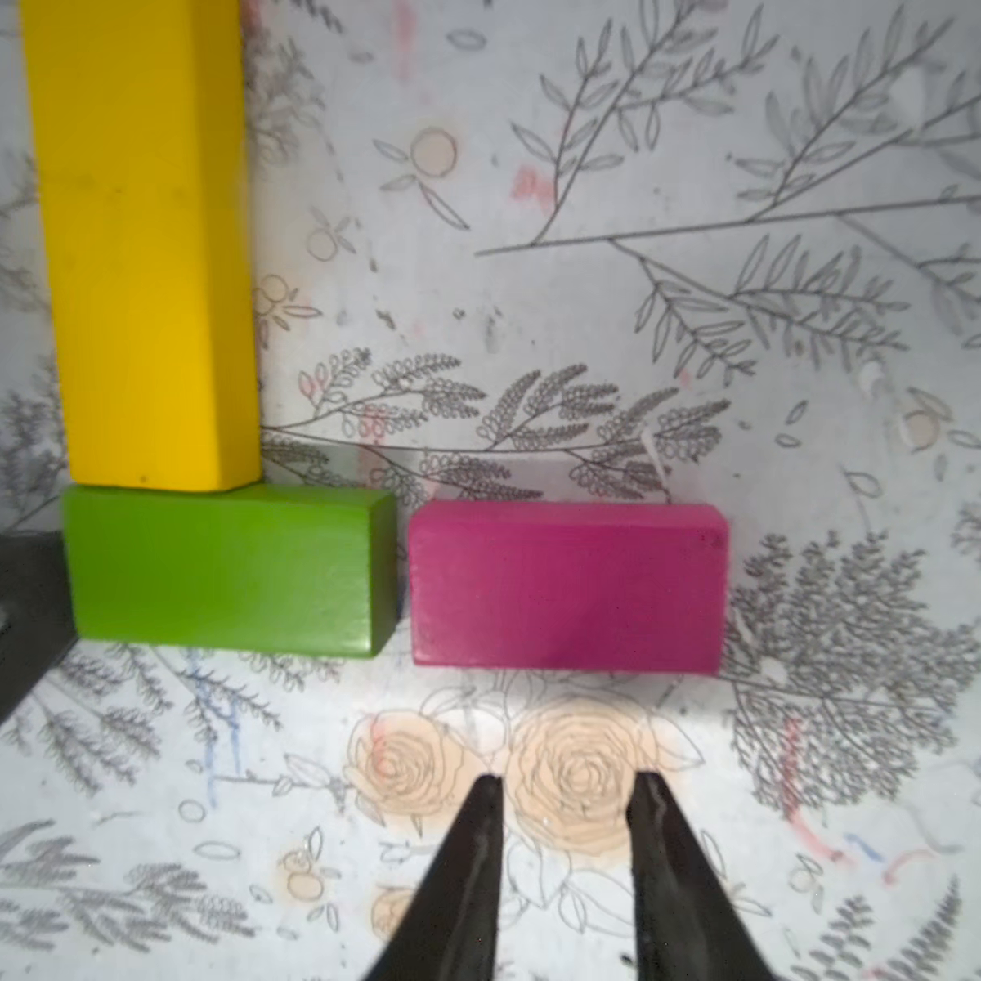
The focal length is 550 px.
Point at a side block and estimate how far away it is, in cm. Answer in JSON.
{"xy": [566, 584], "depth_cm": 10.2}
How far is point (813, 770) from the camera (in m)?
0.124
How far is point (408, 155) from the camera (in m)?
0.105
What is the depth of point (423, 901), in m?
0.067
